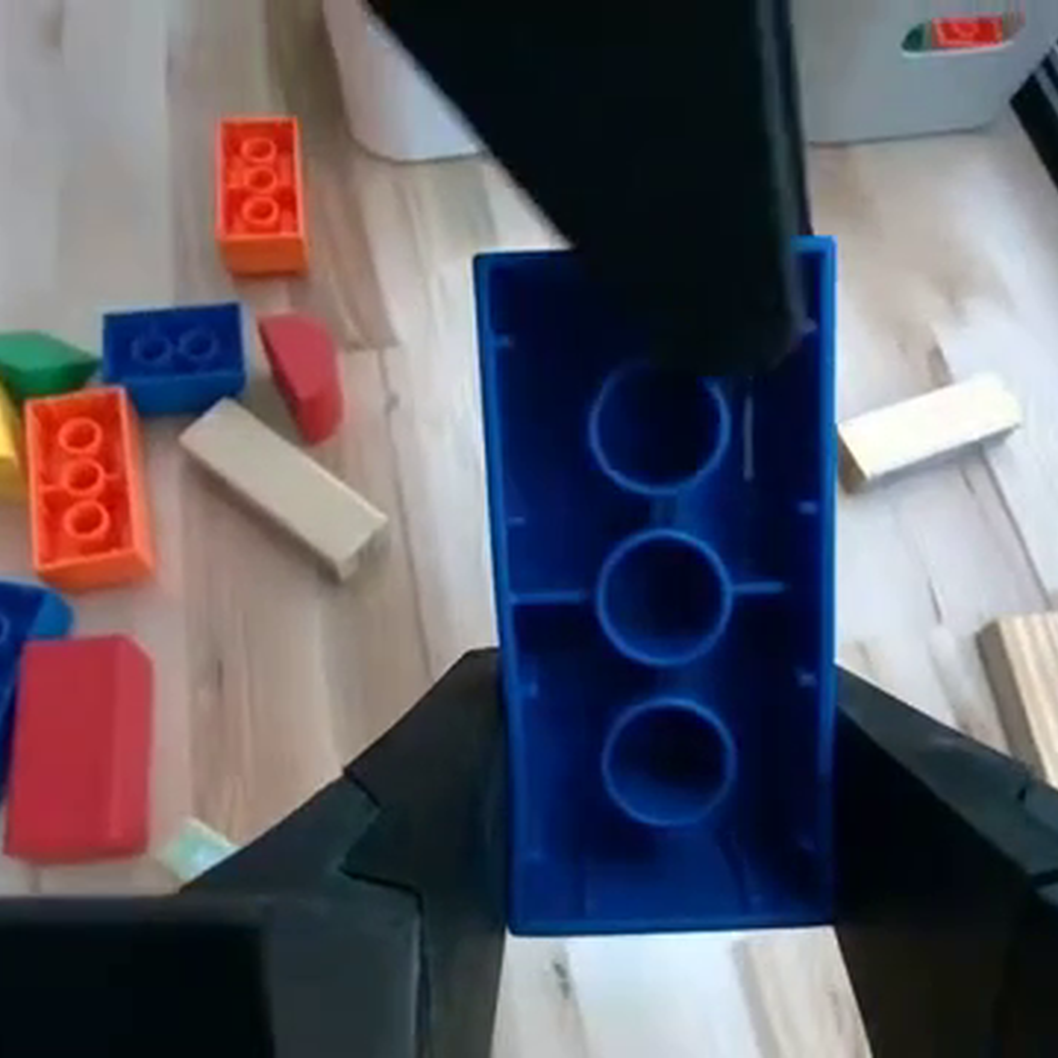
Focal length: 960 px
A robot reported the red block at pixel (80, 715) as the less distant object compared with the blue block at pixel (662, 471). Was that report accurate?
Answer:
no
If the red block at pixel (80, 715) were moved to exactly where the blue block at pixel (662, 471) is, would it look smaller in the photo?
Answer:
no
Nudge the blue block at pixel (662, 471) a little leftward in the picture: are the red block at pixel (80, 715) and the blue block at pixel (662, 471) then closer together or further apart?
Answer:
closer together
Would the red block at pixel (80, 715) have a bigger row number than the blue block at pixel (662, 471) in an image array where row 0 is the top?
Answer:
yes
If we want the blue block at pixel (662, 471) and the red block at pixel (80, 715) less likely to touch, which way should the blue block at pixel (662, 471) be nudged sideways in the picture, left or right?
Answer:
right
